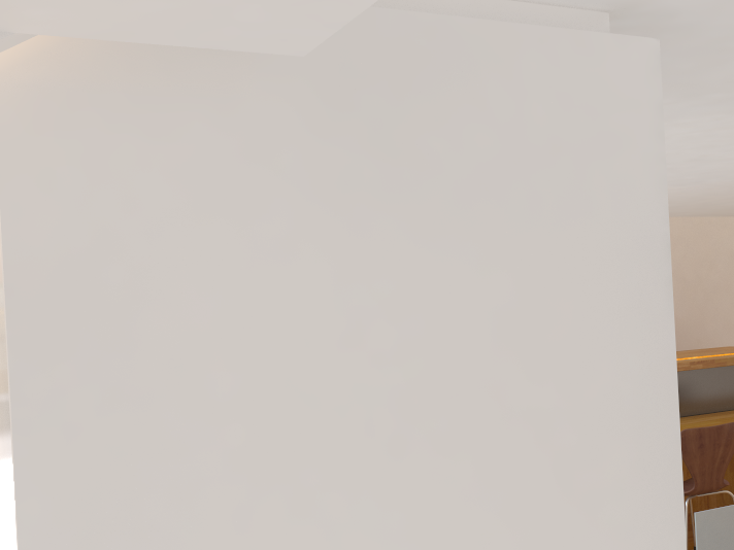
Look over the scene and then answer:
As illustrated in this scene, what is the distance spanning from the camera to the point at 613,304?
0.67 m

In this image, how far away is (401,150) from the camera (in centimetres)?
60

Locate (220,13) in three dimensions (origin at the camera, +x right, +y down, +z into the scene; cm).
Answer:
(-7, -12, 45)

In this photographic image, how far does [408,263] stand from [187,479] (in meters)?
0.19

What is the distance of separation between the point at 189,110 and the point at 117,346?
14 centimetres

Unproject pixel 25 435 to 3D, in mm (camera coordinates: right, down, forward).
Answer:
(-183, 86, 498)

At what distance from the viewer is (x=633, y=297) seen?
0.67 metres

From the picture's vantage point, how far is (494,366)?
2.04ft

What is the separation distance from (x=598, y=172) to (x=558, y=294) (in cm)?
10

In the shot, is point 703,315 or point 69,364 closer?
point 69,364

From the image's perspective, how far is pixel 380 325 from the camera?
587 mm

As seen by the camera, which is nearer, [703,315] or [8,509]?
[8,509]

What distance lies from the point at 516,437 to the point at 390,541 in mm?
115

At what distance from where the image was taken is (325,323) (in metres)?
0.57

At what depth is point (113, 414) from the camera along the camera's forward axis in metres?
0.52

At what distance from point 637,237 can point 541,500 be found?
0.68 ft

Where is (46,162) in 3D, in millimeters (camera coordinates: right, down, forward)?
(-174, -61, 510)

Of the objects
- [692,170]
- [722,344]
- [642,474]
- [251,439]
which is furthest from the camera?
[722,344]

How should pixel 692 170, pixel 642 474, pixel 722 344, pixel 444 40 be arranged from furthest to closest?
pixel 722 344, pixel 692 170, pixel 642 474, pixel 444 40

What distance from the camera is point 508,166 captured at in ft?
2.08

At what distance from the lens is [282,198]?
56cm

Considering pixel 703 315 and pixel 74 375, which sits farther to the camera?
pixel 703 315

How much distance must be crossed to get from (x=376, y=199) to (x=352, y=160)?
0.03 meters
